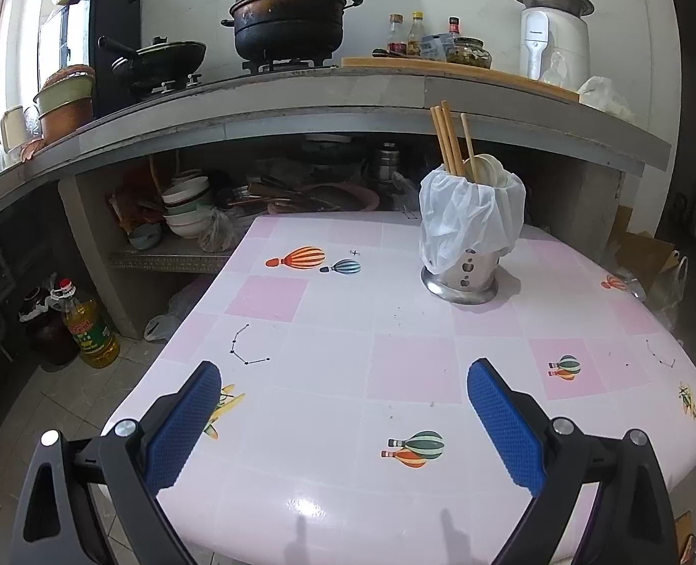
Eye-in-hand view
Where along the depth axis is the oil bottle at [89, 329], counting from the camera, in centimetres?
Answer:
Around 78 centimetres.
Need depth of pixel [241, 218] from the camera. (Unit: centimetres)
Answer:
Close to 78 centimetres.
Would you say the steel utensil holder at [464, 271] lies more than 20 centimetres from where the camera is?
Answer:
Yes.
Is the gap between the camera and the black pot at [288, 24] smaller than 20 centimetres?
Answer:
No.
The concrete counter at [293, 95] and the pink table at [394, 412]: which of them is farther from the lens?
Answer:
The concrete counter is further.
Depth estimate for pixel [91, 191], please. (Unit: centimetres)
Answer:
Somewhere near 69 centimetres.
